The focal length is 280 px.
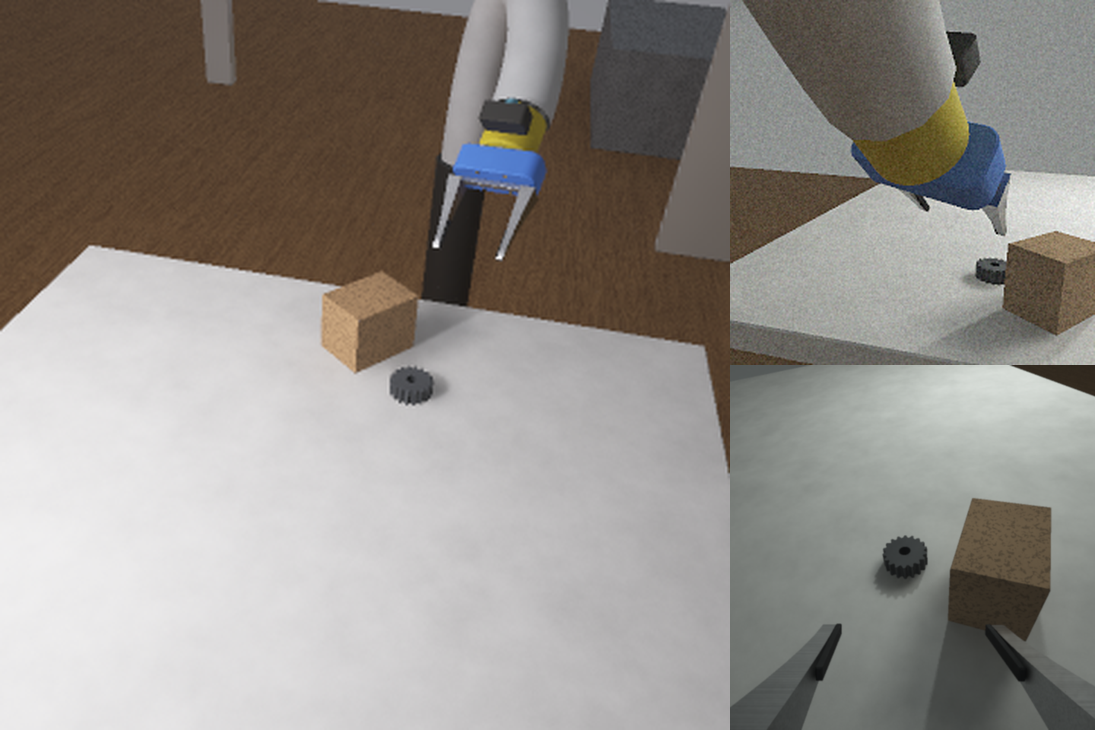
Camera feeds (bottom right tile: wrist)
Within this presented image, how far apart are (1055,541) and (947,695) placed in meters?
0.201

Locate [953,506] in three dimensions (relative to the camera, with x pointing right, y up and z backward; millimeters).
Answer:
(53, 53, -368)

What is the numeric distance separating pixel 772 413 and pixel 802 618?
62.5 centimetres

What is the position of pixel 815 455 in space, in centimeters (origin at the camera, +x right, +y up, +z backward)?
(-17.7, 16.8, -50.1)

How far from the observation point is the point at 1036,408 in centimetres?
55.9

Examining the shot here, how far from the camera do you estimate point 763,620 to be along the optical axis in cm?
26.6

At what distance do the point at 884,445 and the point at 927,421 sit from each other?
0.118 meters

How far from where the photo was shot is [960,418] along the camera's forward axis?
56.0cm

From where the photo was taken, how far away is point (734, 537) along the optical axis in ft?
1.169

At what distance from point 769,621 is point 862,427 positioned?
439mm

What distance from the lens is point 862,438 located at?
1.749ft

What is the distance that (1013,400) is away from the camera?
0.599 meters

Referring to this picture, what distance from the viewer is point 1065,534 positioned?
1.048ft

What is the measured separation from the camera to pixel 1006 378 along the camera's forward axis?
0.699 m

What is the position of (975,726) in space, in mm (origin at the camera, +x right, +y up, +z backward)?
(44, -124, -198)

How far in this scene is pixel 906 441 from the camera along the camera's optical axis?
1.661 feet

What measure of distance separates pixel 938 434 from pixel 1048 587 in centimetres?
40.6
